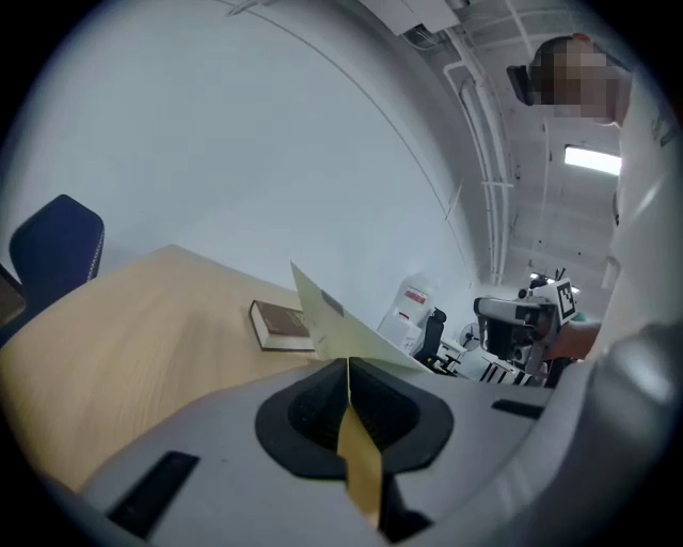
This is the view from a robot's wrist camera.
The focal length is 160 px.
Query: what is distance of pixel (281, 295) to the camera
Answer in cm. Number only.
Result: 71.2
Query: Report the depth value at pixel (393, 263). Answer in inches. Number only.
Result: 52.6
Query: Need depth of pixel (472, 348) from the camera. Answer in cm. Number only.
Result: 315.2
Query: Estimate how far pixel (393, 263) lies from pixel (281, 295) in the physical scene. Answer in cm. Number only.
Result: 96.3
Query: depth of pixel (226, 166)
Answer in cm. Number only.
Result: 54.1
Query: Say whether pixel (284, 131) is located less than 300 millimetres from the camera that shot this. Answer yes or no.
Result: no
